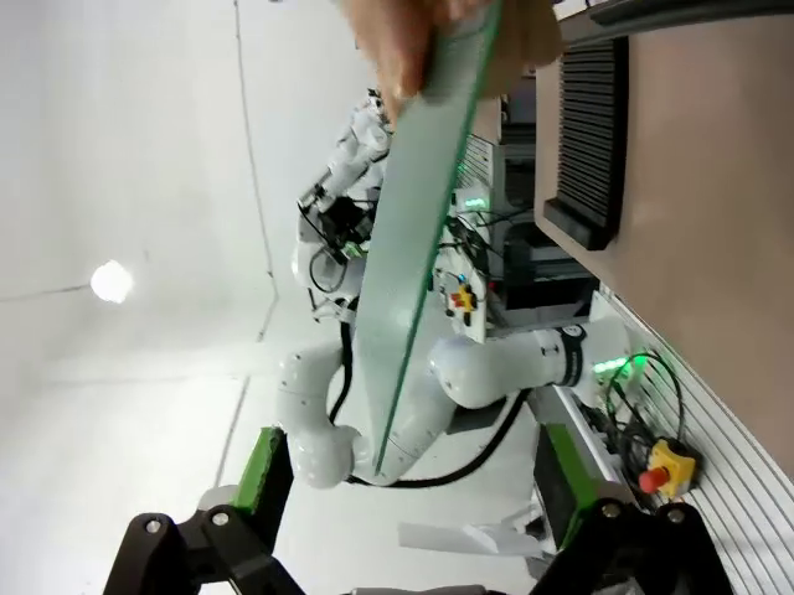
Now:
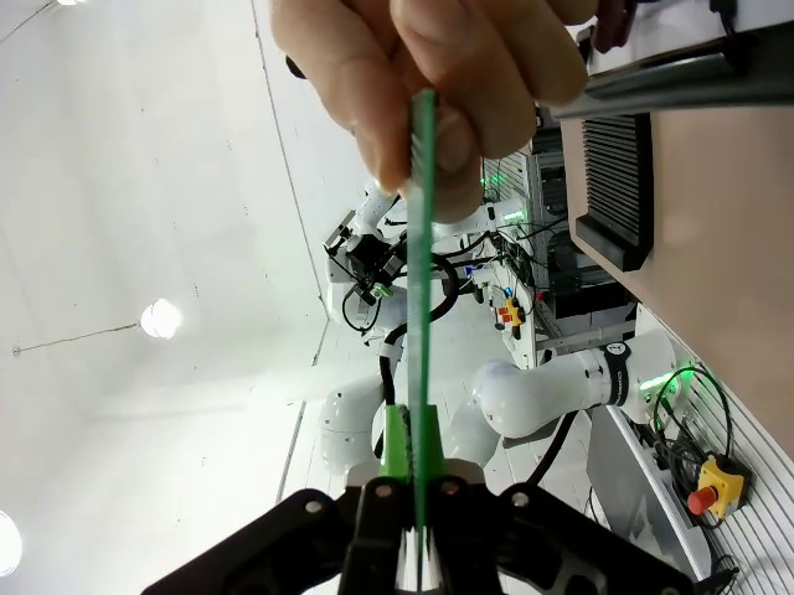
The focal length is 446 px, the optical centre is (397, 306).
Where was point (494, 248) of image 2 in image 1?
[451, 235]
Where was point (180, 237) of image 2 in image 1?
[137, 202]
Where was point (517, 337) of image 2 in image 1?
[468, 324]
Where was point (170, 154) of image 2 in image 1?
[136, 117]
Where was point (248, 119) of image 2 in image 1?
[217, 88]
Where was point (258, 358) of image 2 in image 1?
[206, 330]
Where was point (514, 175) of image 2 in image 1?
[478, 164]
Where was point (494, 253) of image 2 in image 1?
[450, 240]
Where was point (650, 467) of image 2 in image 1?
[599, 450]
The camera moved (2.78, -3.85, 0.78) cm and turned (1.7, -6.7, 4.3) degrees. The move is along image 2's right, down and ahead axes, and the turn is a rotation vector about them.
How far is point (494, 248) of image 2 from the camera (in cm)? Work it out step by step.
Same point in image 1: (451, 235)
Lens distortion: small
With the camera's turn undone = (451, 235) rotated by (-1.7, 6.7, -4.3) degrees = (499, 241)
Shift in y = 241 − 248 = -7 px, too small to triangulate
Estimated depth ≈ 257.3 cm
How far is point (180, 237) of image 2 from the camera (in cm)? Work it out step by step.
Same point in image 1: (137, 202)
Lens distortion: too large to triangulate
Estimated depth ≈ 484.8 cm
